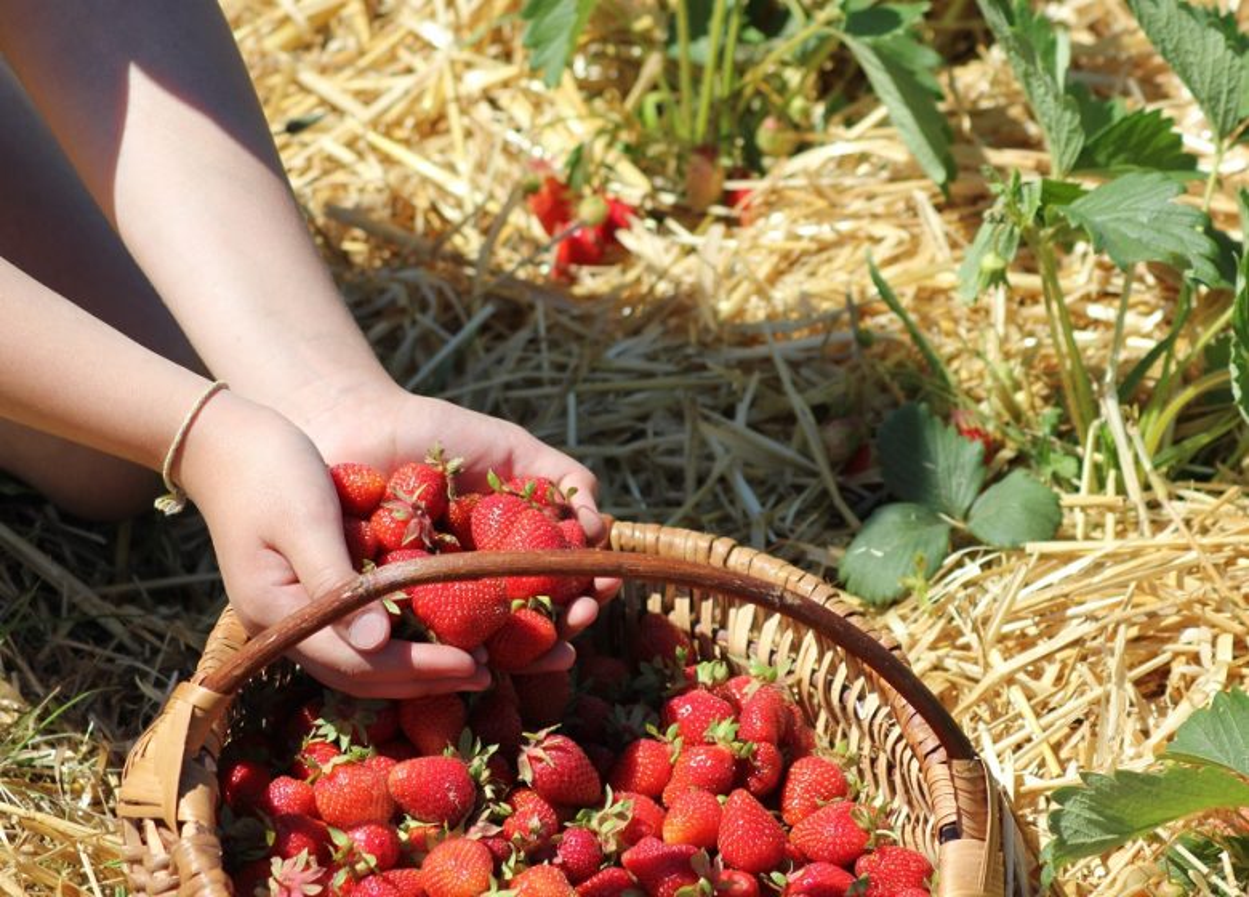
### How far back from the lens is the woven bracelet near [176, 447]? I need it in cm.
It's roughly 89.0 centimetres from the lens.

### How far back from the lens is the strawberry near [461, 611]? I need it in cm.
It's roughly 87.4 centimetres from the lens.

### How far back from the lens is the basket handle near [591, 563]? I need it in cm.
It's roughly 81.1 centimetres from the lens.

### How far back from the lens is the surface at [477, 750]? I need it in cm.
It's roughly 89.6 centimetres from the lens.

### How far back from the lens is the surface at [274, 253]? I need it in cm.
It's roughly 100.2 centimetres from the lens.

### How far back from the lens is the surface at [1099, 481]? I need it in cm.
It's roughly 115.1 centimetres from the lens.

